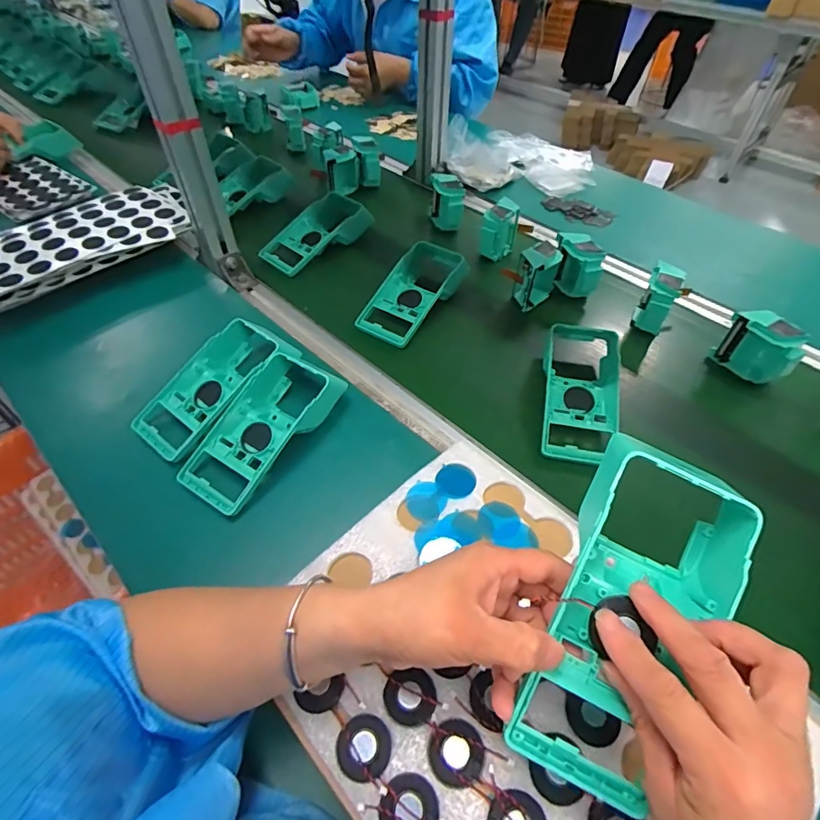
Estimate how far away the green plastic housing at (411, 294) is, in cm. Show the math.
Endpoints: (448, 249), (378, 339)
True size ≈ 16.1 cm
Size in pixels = √((448 - 378)² + (339 - 249)²) = 114 px
Focal length ≈ 480 px
Distance from the camera = focal length · true size / size in pixels = 480 · 16.1 / 114 = 67.8 cm
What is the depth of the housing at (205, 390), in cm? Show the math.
Endpoints: (145, 443), (271, 332)
True size ≈ 19.2 cm
Size in pixels = √((271 - 145)² + (443 - 332)²) = 168 px
Distance from the camera = focal length · true size / size in pixels = 480 · 19.2 / 168 = 54.9 cm
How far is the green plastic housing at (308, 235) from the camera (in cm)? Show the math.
Endpoints: (278, 270), (356, 200)
True size ≈ 16.9 cm
Size in pixels = √((356 - 278)² + (270 - 200)²) = 105 px
Distance from the camera = focal length · true size / size in pixels = 480 · 16.9 / 105 = 77.3 cm
